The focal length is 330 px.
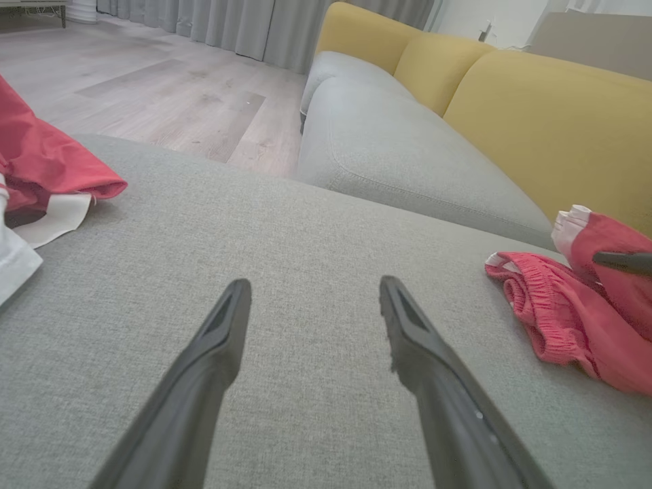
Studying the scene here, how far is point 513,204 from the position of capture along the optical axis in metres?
0.75

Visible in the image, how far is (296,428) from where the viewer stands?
175 mm

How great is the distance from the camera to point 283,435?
17.1 cm

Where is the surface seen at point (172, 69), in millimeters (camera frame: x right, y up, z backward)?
(-999, 1143, -2146)

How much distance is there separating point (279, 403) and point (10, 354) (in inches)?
5.69

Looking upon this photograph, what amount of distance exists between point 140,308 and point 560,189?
0.96 m

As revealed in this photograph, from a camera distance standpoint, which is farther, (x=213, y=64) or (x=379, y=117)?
(x=213, y=64)

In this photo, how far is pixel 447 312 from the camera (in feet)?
0.95

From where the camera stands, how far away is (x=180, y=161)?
0.40 m

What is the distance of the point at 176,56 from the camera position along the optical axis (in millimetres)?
2488

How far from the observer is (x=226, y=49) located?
3356 millimetres

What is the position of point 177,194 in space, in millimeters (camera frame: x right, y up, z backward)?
(-145, 49, -321)

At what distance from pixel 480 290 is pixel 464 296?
0.092 ft

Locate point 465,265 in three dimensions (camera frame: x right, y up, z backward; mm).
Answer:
(153, -23, -369)

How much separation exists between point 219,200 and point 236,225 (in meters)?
0.05

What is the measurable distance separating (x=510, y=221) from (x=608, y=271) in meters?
0.47

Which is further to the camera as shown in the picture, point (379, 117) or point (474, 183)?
point (379, 117)

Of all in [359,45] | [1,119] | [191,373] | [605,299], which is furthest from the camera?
[359,45]

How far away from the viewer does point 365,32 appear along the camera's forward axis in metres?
2.56

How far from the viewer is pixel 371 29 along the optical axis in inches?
100.06

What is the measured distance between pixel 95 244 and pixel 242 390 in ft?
0.52

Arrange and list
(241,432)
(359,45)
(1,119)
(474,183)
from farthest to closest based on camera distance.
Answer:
(359,45) → (474,183) → (1,119) → (241,432)
